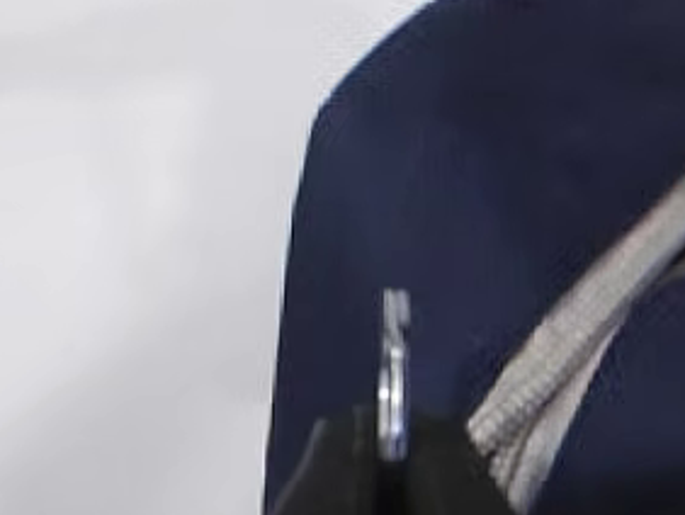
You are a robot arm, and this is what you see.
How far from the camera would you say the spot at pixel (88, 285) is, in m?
Roughly 0.528 metres.

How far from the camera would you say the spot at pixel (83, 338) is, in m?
Roughly 0.500 metres.

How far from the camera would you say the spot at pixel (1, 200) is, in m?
Roughly 0.586 metres.

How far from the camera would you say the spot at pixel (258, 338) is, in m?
Roughly 0.496 metres.

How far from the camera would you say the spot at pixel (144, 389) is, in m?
Roughly 0.474 metres.

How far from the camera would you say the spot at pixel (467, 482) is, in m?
Roughly 0.101 metres.

